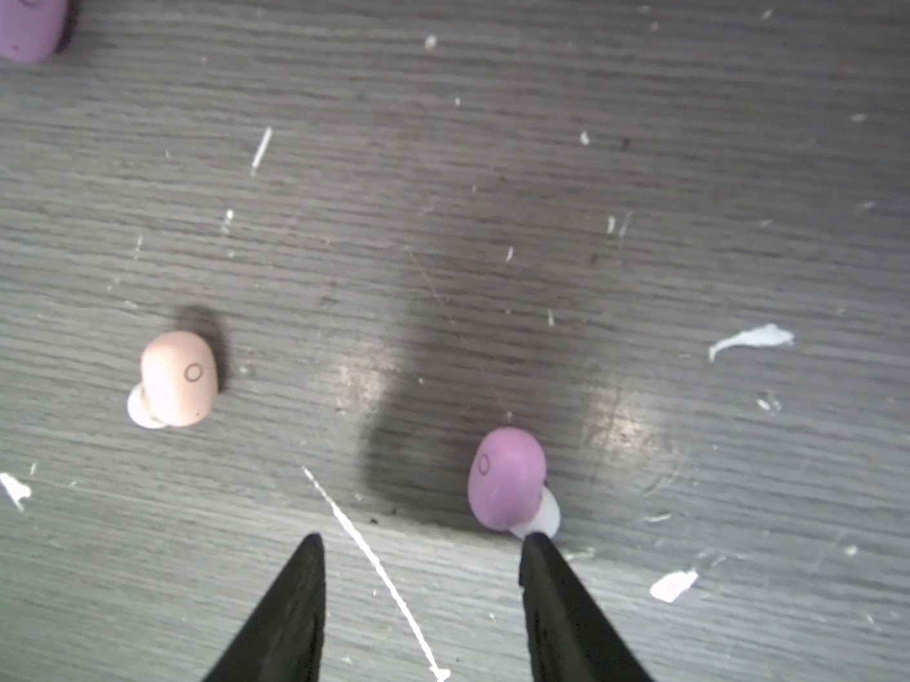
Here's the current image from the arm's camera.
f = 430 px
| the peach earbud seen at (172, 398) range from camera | 10.1 cm. |
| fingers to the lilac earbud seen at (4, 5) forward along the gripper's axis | 4.2 cm. |
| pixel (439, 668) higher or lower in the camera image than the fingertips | Lower. |
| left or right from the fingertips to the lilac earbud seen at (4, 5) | Left. |
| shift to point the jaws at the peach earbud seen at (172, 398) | Left by 5.8 cm and up by 2.5 cm. |
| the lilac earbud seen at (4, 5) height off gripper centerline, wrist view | Up by 9.9 cm. |
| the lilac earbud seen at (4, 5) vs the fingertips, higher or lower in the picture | Higher. |
